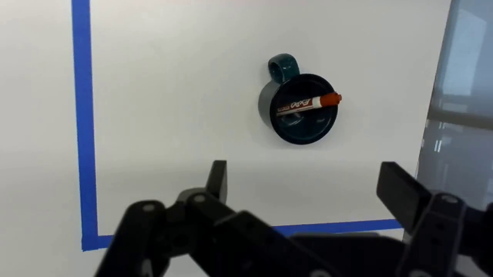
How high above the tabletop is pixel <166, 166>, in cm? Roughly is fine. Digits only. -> 0
